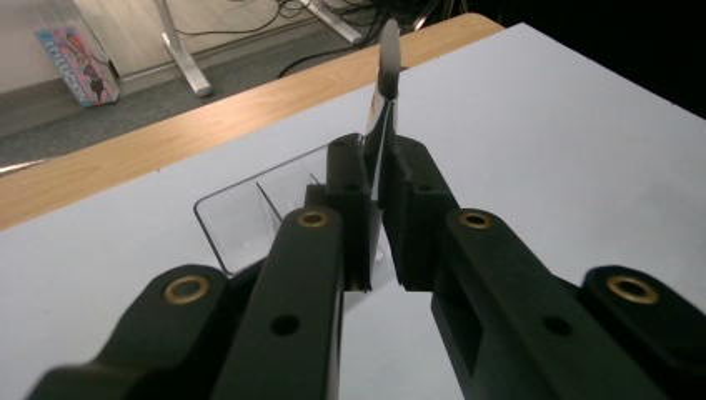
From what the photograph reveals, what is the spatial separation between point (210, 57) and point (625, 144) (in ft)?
5.589

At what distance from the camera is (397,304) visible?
11.73 inches

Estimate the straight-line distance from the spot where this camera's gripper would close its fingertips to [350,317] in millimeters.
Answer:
206

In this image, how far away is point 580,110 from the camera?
1.518ft

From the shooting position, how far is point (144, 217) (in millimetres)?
336

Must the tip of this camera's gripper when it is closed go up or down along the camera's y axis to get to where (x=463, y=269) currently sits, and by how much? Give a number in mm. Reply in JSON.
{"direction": "down", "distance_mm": 18}

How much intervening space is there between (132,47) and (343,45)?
0.992 meters

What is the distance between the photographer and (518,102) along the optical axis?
466 mm

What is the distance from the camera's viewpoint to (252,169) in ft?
1.244

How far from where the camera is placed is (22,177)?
0.386 meters

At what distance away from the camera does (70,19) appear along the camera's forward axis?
130.5 cm

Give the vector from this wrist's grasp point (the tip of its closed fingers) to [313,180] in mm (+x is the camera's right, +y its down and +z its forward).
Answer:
(-35, -10, 169)

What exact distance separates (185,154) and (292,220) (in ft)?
1.273

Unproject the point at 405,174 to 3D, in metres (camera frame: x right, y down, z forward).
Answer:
(0.013, -0.007, 0.093)

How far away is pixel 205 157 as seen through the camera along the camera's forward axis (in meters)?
0.386

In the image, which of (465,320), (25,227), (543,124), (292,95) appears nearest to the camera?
(465,320)

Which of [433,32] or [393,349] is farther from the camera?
[433,32]

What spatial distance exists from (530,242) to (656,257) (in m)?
0.118

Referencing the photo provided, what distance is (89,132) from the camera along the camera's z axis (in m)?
1.338

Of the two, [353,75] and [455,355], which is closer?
[455,355]

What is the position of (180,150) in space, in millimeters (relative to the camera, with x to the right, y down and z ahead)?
(-201, -58, 420)

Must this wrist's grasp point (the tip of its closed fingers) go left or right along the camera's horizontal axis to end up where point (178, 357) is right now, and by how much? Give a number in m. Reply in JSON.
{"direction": "left", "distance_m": 0.029}

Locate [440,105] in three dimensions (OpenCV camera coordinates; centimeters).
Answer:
(11.0, -11.9, 45.5)

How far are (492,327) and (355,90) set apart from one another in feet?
1.440

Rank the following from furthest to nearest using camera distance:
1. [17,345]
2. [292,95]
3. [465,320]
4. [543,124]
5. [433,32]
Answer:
[433,32], [292,95], [543,124], [17,345], [465,320]

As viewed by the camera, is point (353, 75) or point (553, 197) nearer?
point (553, 197)

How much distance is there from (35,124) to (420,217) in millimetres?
1767
